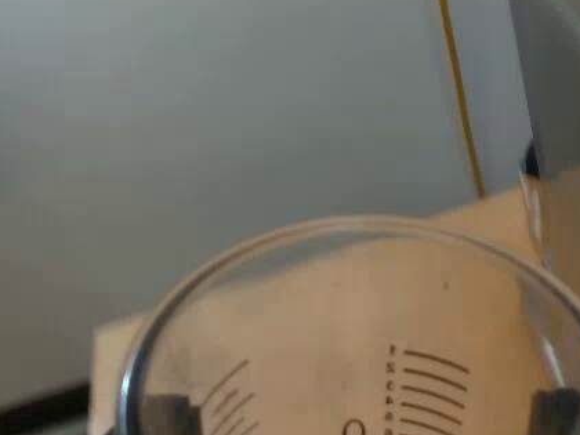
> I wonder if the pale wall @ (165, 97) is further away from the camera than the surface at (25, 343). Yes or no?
No.
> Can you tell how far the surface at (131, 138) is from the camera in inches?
44.5
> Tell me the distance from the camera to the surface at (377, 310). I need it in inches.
4.3
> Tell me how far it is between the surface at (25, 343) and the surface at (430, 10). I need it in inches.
31.3
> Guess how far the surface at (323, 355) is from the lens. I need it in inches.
4.5
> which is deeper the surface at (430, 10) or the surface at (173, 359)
surface at (430, 10)
